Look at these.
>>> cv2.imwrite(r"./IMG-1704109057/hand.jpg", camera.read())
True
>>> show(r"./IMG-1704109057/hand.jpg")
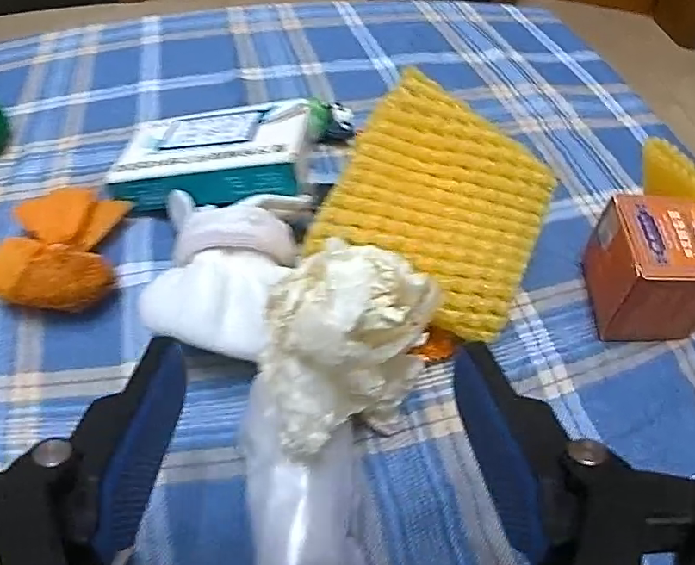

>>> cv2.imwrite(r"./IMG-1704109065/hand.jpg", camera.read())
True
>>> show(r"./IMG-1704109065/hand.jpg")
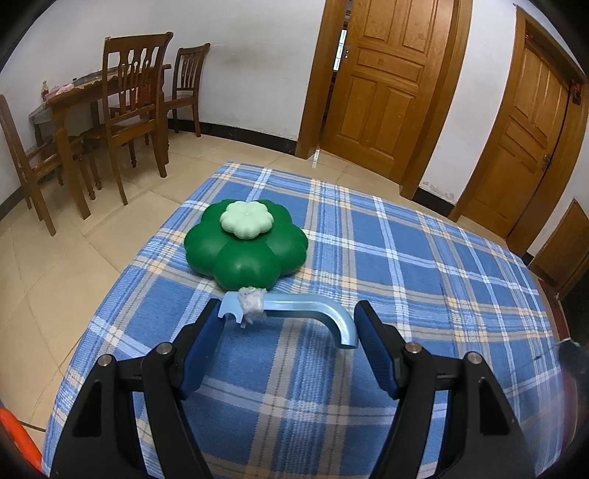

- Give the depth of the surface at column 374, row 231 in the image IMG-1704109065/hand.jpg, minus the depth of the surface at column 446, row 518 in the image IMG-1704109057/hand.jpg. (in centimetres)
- 7.4 centimetres
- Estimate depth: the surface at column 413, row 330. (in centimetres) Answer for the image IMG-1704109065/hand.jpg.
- 15.0 centimetres
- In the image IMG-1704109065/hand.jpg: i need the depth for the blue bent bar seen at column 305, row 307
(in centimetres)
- 10.7 centimetres
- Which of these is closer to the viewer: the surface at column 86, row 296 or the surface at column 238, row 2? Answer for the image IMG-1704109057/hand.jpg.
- the surface at column 86, row 296
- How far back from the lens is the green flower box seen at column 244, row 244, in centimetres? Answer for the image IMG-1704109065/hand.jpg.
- 15.3 centimetres
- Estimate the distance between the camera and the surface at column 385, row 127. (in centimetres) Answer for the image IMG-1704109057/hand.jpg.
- 18.4 centimetres
